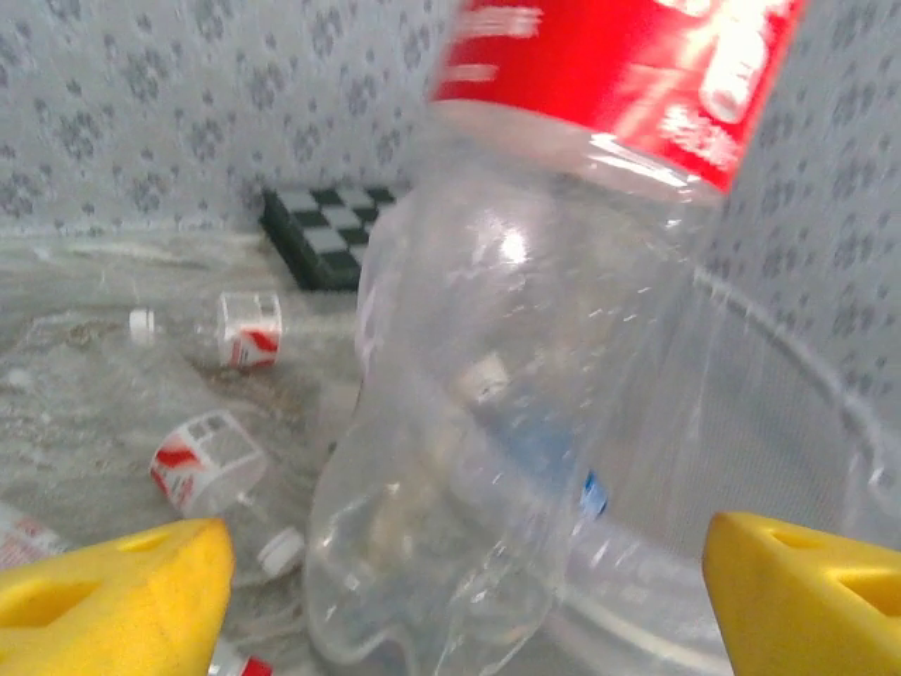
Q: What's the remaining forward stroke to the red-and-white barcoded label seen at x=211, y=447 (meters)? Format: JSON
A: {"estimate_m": 0.246}
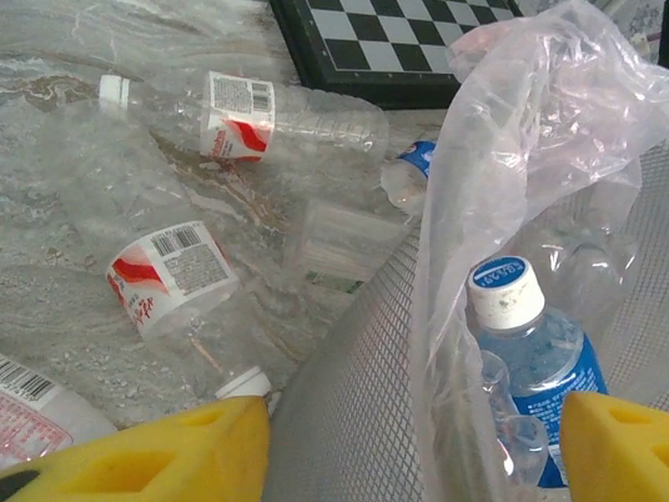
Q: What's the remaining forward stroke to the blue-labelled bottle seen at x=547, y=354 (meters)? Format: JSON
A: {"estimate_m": 0.105}
